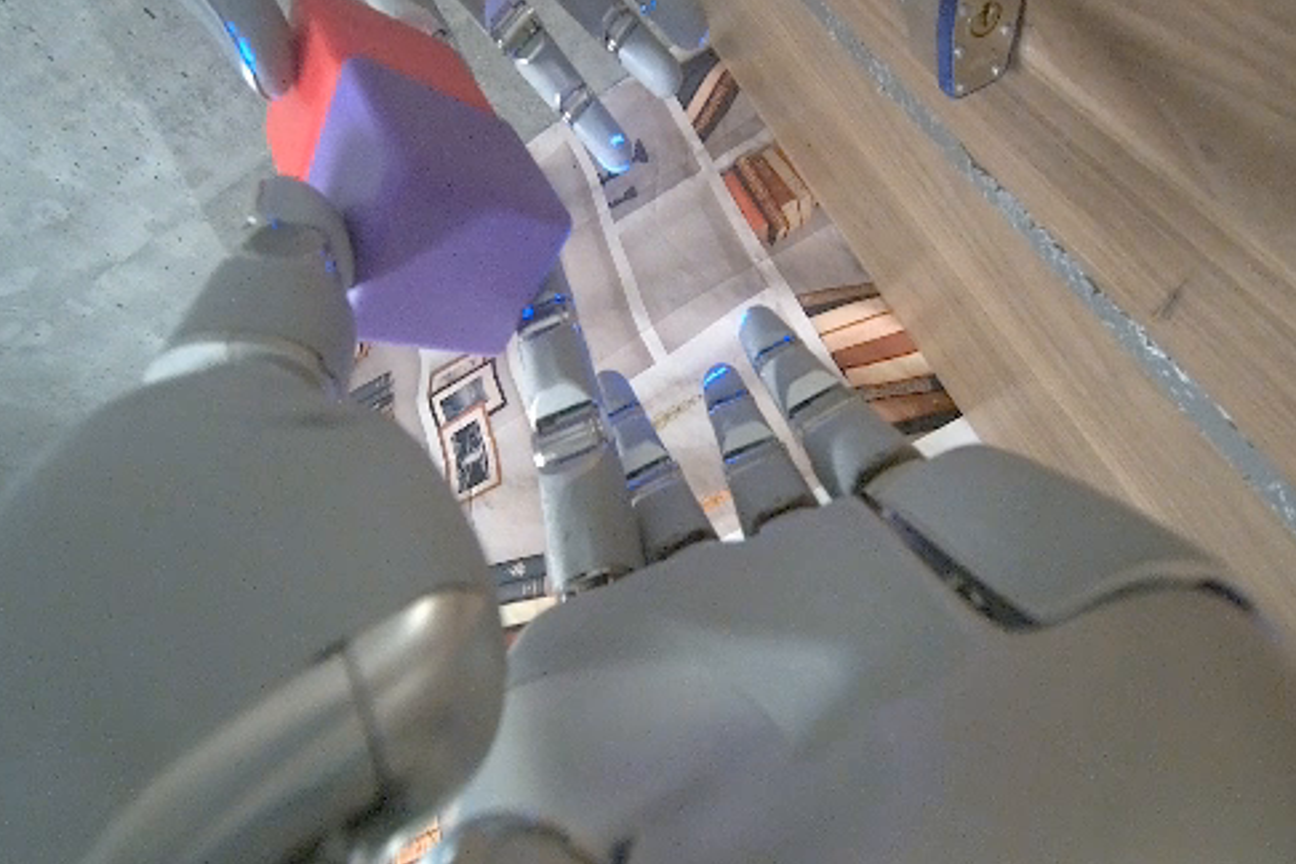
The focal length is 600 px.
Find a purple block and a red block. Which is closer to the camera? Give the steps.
Purple block: at (430, 177), depth ≈ 11.1 cm
Red block: at (342, 28), depth ≈ 13.9 cm
Depths: 11.1 < 13.9
Closer to the camera: purple block
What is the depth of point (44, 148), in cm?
70.2
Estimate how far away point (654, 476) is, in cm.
13.7
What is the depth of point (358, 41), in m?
0.136
